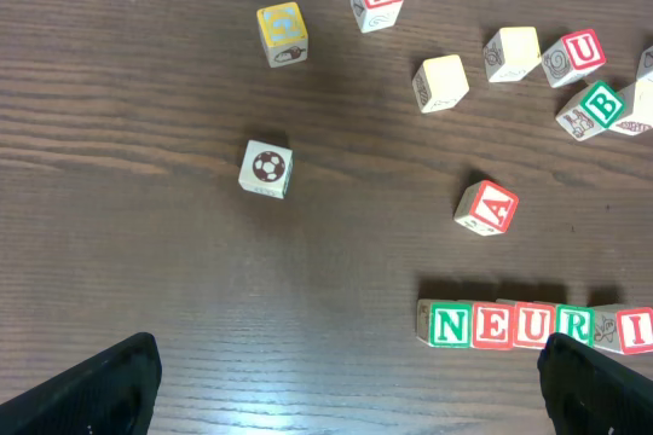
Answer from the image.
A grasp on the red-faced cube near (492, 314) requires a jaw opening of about 26 millimeters.
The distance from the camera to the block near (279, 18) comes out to 277 millimeters.
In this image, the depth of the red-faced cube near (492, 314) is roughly 271 millimeters.
